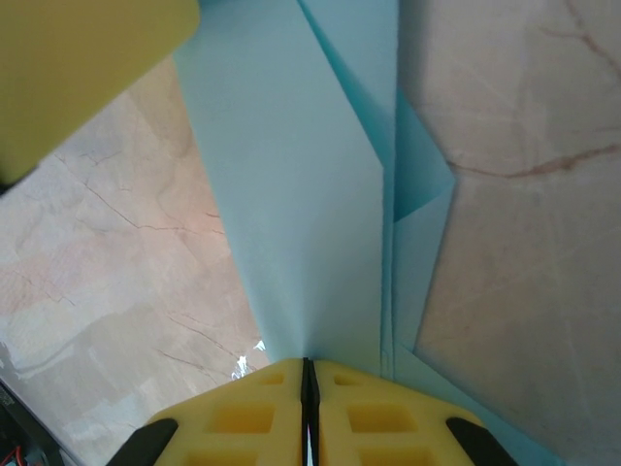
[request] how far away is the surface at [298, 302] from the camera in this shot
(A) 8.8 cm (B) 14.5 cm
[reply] A
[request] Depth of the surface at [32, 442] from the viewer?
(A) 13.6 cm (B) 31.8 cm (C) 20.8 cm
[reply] B
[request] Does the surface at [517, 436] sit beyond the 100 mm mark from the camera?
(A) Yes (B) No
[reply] B
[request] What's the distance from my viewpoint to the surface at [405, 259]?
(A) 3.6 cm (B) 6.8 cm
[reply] B
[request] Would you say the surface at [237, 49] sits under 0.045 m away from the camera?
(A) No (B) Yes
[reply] A
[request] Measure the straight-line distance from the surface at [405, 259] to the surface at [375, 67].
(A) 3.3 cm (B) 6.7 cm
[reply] A
